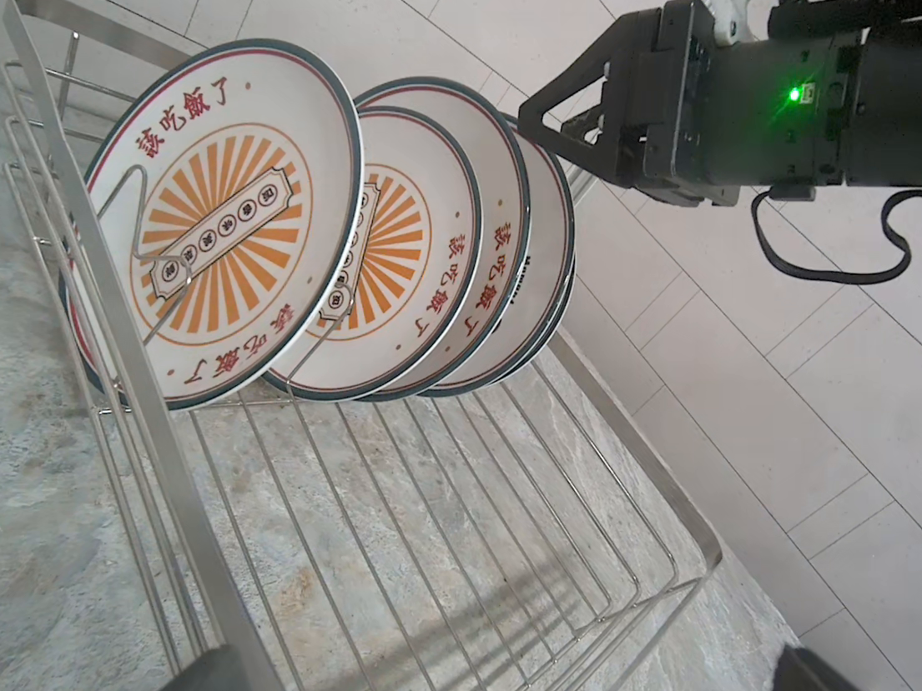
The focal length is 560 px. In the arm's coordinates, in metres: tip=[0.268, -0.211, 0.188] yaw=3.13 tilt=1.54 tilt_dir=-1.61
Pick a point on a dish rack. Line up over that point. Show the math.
Dish rack: pixel (442, 562)
Going straight down, the gripper lands: below the picture
Offset right in the picture ≈ 0.085 m
Offset up in the picture ≈ 0.199 m
Picture right, in the arm's axes = (cos(yaw), sin(yaw)) = (cos(3.13), sin(3.13)) = (-1.000, 0.012)
Picture up, in the arm's axes = (-sin(yaw), cos(yaw)) = (-0.012, -1.000)
Move = offset right × picture right + offset up × picture up = 0.085 × (-1.000, 0.012) + 0.199 × (-0.012, -1.000) = (-0.087, -0.198) m
Target = tip + move = (0.268, -0.211) + (-0.087, -0.198) = (0.181, -0.409) m
Distance to move = √((-0.087)² + (-0.198)²) = 0.216 m
Lined up already (within 0.02 m)? 0.216 ≥ 0.02, so no
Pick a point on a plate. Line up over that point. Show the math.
Plate: pixel (397, 294)
Going straight down, the gripper lands: below the picture
Offset right in the picture ≈ -0.024 m
Offset up in the picture ≈ 0.262 m
Picture right, in the arm's axes = (cos(yaw), sin(yaw)) = (cos(3.13), sin(3.13)) = (-1.000, 0.012)
Picture up, in the arm's axes = (-sin(yaw), cos(yaw)) = (-0.012, -1.000)
Move = offset right × picture right + offset up × picture up = -0.024 × (-1.000, 0.012) + 0.262 × (-0.012, -1.000) = (0.021, -0.262) m
Target = tip + move = (0.268, -0.211) + (0.021, -0.262) = (0.289, -0.473) m
Distance to move = √(0.021² + (-0.262)²) = 0.263 m
Lined up already (within 0.02 m)? 0.263 ≥ 0.02, so no
